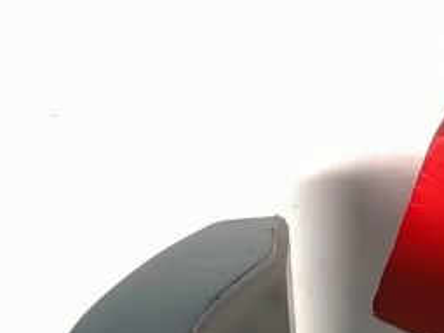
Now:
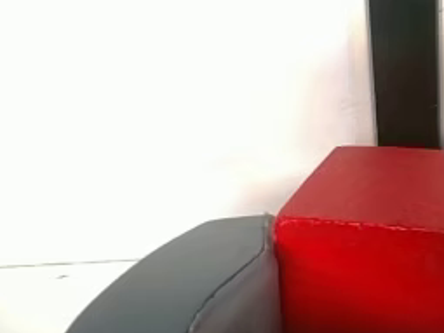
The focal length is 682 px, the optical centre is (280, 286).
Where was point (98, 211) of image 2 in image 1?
out of view
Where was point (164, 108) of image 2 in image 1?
out of view
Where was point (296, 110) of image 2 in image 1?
out of view
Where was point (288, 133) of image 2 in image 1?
out of view
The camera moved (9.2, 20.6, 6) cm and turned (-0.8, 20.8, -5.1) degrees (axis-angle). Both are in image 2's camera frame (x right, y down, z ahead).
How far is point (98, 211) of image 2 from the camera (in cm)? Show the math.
In image 1: out of view, so can't triangulate
Depth by eye ≈ 21.1 cm
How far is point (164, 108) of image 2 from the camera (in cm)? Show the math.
In image 1: out of view, so can't triangulate
Depth by eye ≈ 19.2 cm
